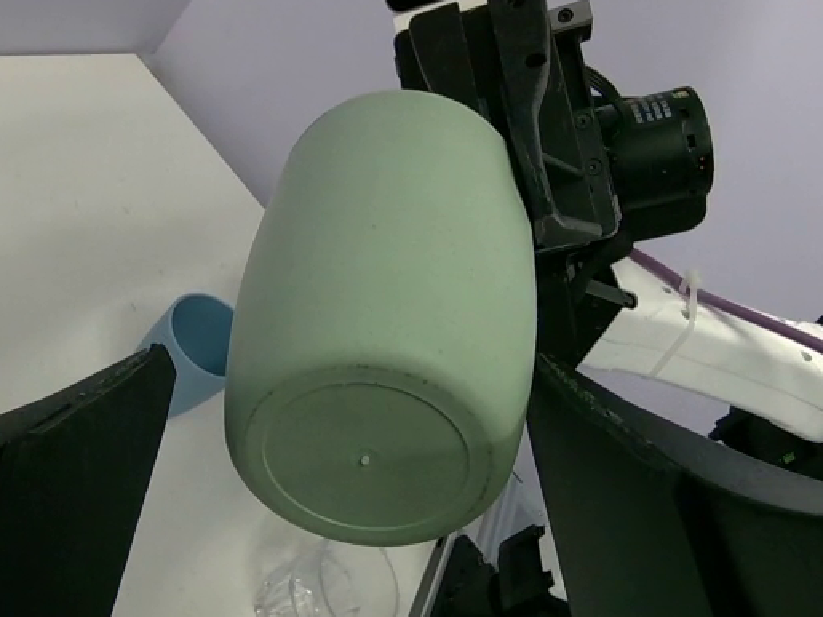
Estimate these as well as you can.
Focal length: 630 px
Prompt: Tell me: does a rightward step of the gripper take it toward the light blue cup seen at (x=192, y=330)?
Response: Nope

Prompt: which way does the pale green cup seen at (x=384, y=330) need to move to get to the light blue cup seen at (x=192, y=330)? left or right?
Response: left

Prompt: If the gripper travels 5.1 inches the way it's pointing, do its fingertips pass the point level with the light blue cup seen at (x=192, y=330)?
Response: Nope

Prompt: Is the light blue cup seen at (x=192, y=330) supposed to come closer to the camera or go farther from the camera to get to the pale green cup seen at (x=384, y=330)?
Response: closer

